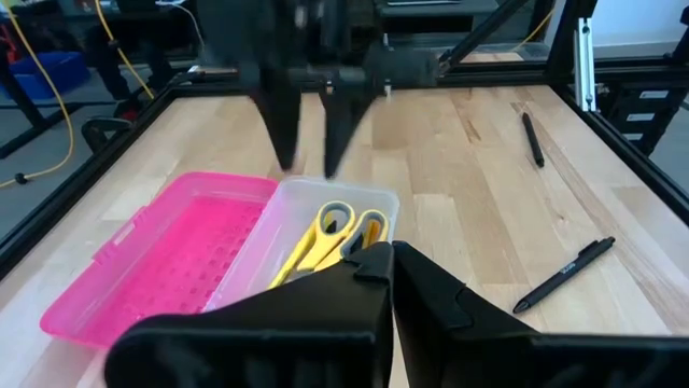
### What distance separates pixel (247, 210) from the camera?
Its depth is about 41.6 cm.

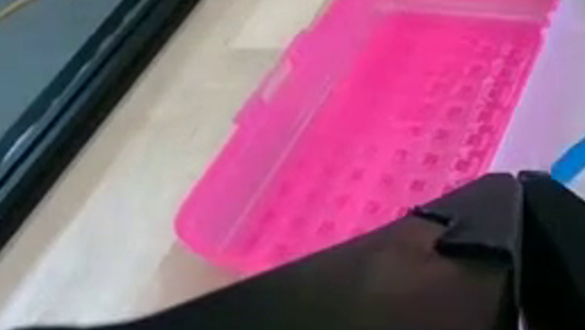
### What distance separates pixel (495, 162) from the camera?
Its depth is about 32.7 cm.

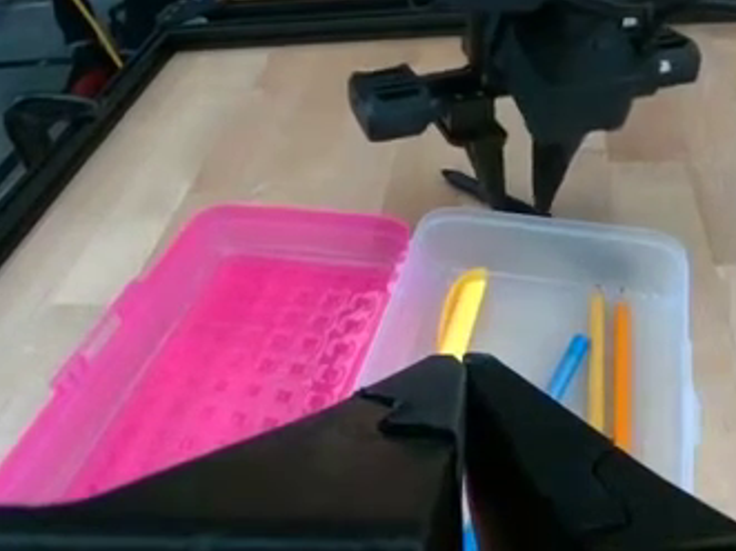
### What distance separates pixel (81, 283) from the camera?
Its depth is about 44.1 cm.

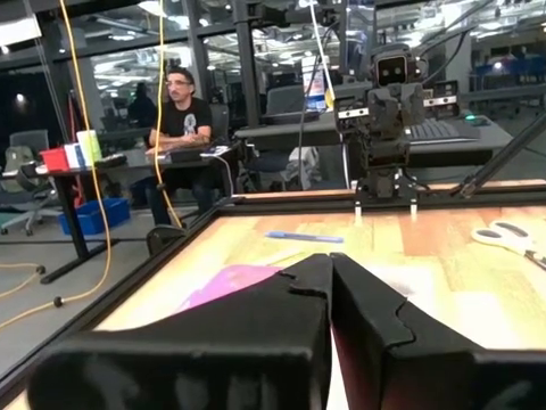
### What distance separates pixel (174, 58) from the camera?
Its depth is about 378.8 cm.

